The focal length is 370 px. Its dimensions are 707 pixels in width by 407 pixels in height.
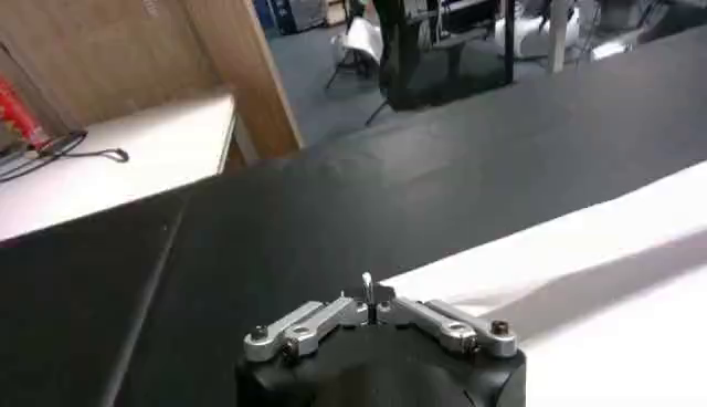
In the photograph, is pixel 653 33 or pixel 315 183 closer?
pixel 315 183

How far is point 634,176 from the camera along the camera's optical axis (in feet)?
1.185

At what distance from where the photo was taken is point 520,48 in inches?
100.66

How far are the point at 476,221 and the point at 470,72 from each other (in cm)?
138.7

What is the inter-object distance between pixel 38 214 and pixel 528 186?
0.831 metres

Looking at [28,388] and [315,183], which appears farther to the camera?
[315,183]

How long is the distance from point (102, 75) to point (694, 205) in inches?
56.60

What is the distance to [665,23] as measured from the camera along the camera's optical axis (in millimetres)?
1846

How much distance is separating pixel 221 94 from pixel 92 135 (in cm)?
39.6

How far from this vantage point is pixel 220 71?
45.41 inches

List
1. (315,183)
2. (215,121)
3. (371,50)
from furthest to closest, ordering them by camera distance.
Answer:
(371,50), (215,121), (315,183)

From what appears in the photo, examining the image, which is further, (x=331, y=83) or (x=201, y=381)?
(x=331, y=83)

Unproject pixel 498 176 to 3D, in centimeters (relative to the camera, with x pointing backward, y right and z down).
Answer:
(-41.6, 16.9, -3.1)

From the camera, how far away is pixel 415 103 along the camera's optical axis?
1.675m

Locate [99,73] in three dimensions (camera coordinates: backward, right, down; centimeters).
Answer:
(-115.2, -80.0, -41.4)

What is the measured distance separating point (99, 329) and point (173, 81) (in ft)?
3.408

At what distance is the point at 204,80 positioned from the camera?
121.3 cm

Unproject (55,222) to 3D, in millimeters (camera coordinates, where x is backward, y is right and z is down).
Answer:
(-628, -513, 34)

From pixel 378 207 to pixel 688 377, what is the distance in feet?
0.944

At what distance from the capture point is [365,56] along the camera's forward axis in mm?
3658

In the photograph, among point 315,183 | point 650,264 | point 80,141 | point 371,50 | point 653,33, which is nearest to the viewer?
point 650,264

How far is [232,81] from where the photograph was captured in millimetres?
1115

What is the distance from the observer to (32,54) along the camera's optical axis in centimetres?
108.6
